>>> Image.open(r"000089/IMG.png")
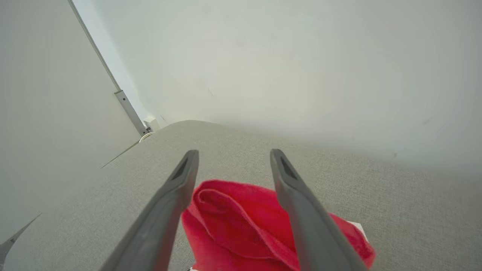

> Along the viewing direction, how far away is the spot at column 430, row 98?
About 11.9 inches from the camera.
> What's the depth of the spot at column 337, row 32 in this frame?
The depth is 13.0 inches.
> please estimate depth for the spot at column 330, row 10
About 12.5 inches.
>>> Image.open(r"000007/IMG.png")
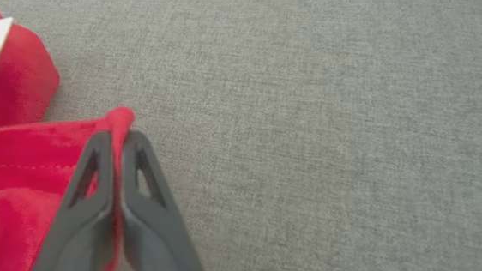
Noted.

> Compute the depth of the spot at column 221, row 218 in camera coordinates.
Maybe 5.4 inches.
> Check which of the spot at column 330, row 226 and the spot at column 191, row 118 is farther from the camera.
My answer is the spot at column 191, row 118.
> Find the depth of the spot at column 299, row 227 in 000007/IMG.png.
That's 5.4 inches.
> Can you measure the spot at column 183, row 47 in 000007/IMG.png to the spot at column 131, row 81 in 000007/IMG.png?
Roughly 1.1 inches in a straight line.
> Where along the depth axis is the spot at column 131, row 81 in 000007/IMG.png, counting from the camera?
It's roughly 6.7 inches from the lens.
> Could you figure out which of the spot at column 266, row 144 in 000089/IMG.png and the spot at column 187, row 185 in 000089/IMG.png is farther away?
It would be the spot at column 266, row 144 in 000089/IMG.png.
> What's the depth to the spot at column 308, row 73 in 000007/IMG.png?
6.8 inches.
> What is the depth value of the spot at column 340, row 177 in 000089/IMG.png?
The depth is 9.2 inches.
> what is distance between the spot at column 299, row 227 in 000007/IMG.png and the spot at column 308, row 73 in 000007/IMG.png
My estimate is 2.5 inches.
